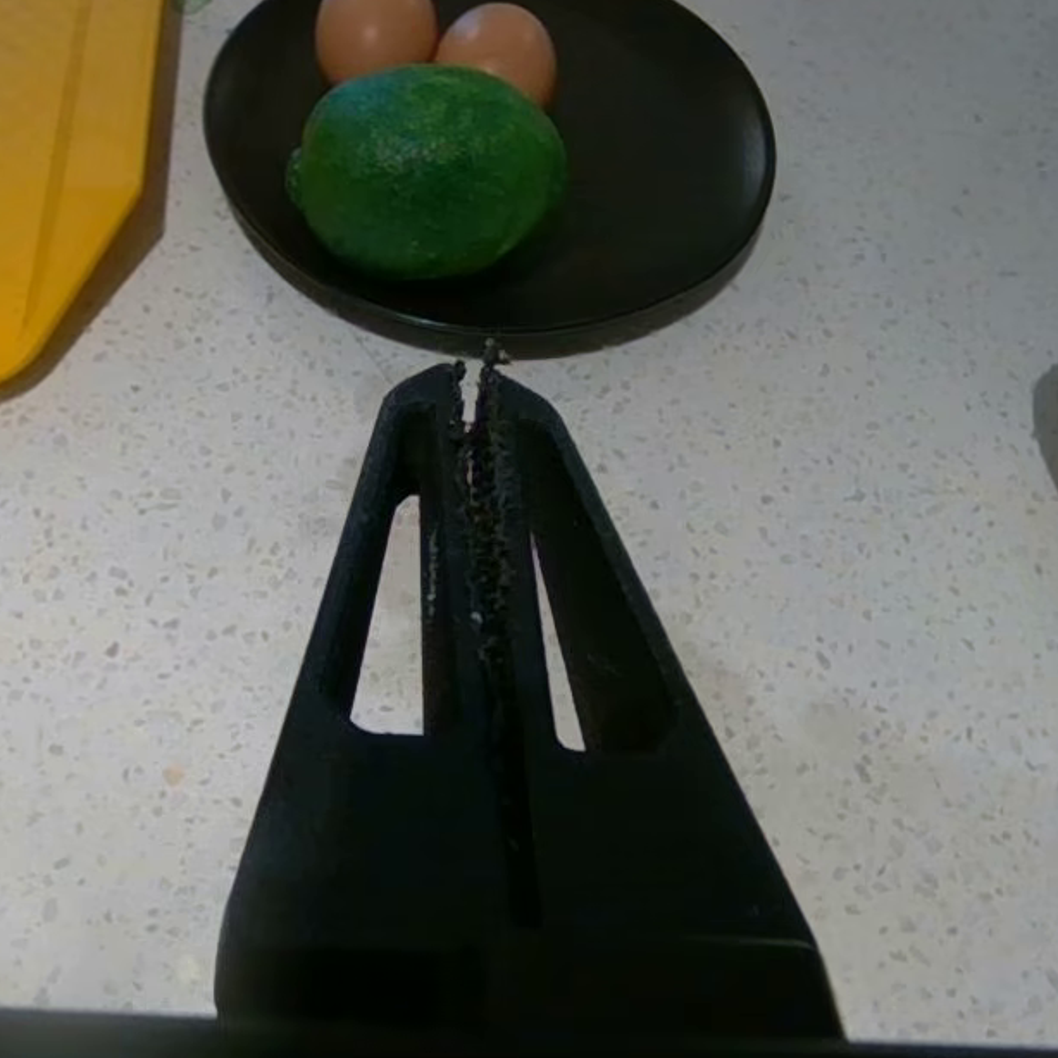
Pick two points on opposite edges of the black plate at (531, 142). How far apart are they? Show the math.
Real size ≈ 19.8 cm
Endpoints: (207, 142), (772, 142)
Size in the image = 772 − 207 = 565 px
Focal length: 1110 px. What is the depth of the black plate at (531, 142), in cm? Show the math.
Depth = focal length × real size / size in the image = 1110 × 19.8 / 565 = 38.9 cm
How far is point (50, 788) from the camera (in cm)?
28.0
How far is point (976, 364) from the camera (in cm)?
36.9
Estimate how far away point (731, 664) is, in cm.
30.7
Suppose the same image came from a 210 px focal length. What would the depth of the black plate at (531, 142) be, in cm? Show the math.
Depth = focal length × real size / size in the image = 210 × 19.8 / 565 = 7.4 cm
